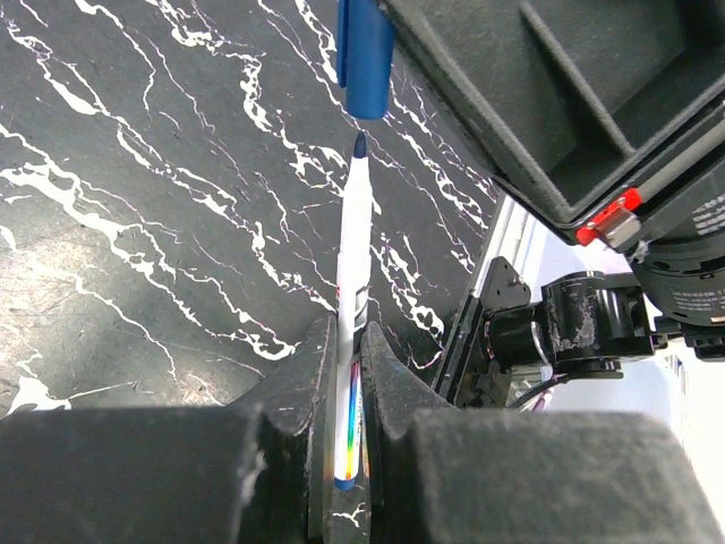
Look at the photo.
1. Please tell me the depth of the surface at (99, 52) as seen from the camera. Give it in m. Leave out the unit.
0.280
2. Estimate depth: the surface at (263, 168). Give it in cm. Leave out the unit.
33.8
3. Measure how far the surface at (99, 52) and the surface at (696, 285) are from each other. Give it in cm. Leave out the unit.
34.9
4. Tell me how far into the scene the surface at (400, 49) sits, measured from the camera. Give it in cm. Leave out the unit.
11.3
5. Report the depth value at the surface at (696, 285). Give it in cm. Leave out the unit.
17.5
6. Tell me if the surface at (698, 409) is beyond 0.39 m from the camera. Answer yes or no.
yes
